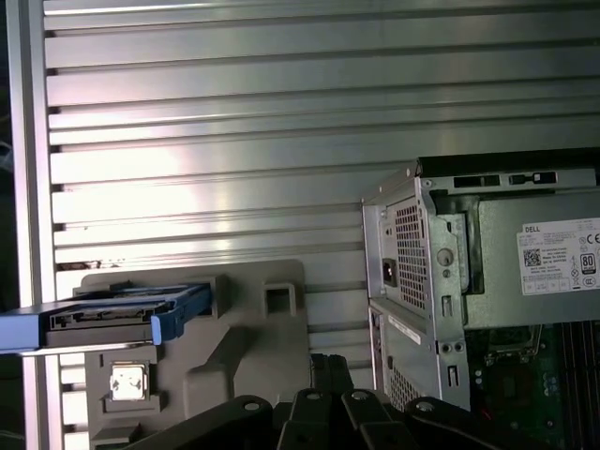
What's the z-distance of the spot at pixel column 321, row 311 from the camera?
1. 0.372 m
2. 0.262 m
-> 1
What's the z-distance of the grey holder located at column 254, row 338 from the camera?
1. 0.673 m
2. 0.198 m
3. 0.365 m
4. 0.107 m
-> 3
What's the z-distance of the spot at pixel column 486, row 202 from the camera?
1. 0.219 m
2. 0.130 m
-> 1
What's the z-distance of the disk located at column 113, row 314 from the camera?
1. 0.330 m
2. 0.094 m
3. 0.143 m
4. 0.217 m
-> 4
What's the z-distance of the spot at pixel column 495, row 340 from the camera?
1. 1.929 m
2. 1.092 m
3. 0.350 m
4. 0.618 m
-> 3
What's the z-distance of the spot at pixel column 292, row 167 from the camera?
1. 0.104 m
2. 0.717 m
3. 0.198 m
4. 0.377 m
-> 4
